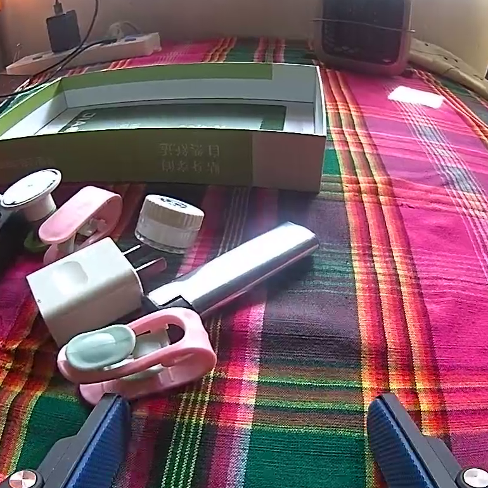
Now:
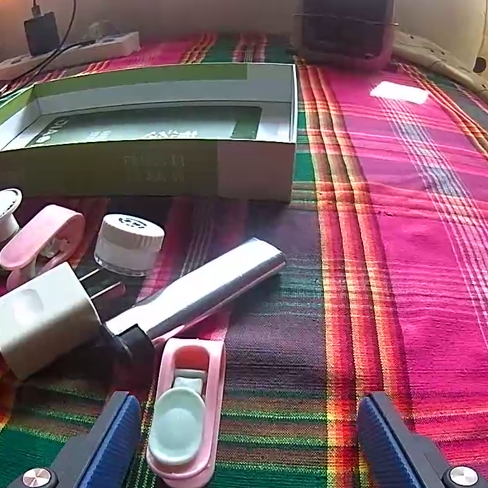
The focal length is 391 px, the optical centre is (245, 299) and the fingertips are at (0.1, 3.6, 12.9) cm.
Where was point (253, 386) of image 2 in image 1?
[292, 355]
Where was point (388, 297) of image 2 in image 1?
[413, 280]
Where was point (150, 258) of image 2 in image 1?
[190, 236]
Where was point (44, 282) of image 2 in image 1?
[86, 255]
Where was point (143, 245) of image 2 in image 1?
[185, 224]
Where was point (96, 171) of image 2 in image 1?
[129, 158]
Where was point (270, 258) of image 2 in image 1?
[305, 240]
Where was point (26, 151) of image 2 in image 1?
[60, 136]
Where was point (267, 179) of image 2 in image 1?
[299, 169]
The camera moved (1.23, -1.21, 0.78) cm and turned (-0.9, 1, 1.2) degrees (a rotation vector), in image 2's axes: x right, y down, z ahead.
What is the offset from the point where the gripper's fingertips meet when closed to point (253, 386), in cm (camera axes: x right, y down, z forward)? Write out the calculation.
In image 1: (292, 355)
Lens distortion: small
With the camera's turn undone = (292, 355) rotated by (0.9, -1, -1.2) degrees = (286, 348)
Parallax in y = 348 - 386 = -38 px
Pixels from centre = 348 - 299 = 49 px
Depth = (focal length * move down - pixels from centre * move ahead) / parallax = (391 * (-1.21) - 49 * 0.78) / (-38) = (-473.11 - 38.22) / (-38) = -511.33 / (-38) = 13.5 cm
Right of the camera = (x - centre x) * depth / focal length = (253 - 245) * 13.5 / 391 = 0.3 cm
Down from the camera = (y - centre y) * depth / focal length = (386 - 299) * 13.5 / 391 = 3.0 cm
From the fingertips = (right, down, depth) - fingertips = (0.3, 3.0, 13.5) - (0.1, 3.6, 12.9) = (0.2, -0.6, 0.6) cm
Between the fingers? maybe
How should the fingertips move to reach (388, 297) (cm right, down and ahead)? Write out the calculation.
In image 1: (413, 280)
Lens distortion: too large to triangulate
Depth by eye ≈ 15.8 cm
Right of the camera ≈ 6.1 cm
Down from the camera ≈ -0.1 cm
From the fingertips = (right, down, depth) - fingertips = (6.1, -0.1, 15.8) - (0.1, 3.6, 12.9) = (6.0, -3.7, 2.9) cm
Between the fingers? no
